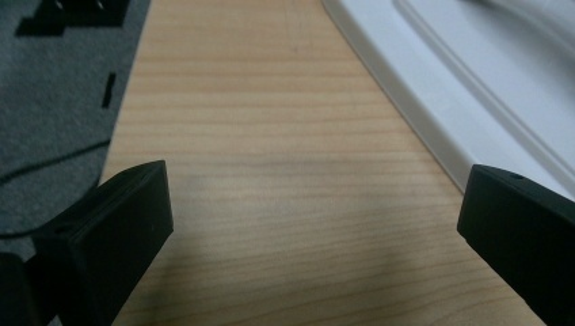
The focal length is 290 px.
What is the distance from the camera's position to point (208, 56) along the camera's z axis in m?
0.15

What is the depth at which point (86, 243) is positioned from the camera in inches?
2.15

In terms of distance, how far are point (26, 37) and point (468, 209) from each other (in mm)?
1296

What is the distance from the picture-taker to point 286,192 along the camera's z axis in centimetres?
11.6

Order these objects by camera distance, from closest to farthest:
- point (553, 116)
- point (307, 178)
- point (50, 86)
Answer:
point (307, 178) < point (553, 116) < point (50, 86)

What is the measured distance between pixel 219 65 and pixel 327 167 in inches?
3.00

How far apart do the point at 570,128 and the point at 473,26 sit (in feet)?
0.26

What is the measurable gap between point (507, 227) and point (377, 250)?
45mm

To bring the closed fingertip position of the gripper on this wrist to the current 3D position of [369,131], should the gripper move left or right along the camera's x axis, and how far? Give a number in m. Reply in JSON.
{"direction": "right", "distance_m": 0.027}

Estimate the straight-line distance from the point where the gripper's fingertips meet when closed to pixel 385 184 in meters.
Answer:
0.03

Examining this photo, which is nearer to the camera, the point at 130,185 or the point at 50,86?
the point at 130,185

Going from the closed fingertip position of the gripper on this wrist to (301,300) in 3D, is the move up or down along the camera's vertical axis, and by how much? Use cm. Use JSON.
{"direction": "down", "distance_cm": 3.9}

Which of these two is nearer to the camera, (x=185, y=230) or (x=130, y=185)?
(x=130, y=185)

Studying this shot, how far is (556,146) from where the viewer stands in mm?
133

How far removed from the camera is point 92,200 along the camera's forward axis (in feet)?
0.21

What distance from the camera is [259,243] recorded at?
0.11 m

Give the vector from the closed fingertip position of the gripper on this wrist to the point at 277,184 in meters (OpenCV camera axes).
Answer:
(-0.014, 0.002, 0.005)

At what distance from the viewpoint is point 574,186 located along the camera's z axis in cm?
12.2

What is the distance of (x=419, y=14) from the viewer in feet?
0.58

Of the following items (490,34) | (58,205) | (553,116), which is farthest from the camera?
(58,205)

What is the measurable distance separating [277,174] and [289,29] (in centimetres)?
9.2

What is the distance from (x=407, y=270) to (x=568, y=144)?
0.336ft

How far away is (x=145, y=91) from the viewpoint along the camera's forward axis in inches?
5.37

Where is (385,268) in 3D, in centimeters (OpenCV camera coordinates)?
(3.6, 3.8, 10.4)

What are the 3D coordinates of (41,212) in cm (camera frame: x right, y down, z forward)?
(-56.2, 11.5, 66.8)

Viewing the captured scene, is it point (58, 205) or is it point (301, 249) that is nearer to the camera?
point (301, 249)

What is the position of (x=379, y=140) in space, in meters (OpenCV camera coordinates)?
(0.042, -0.010, 0.132)
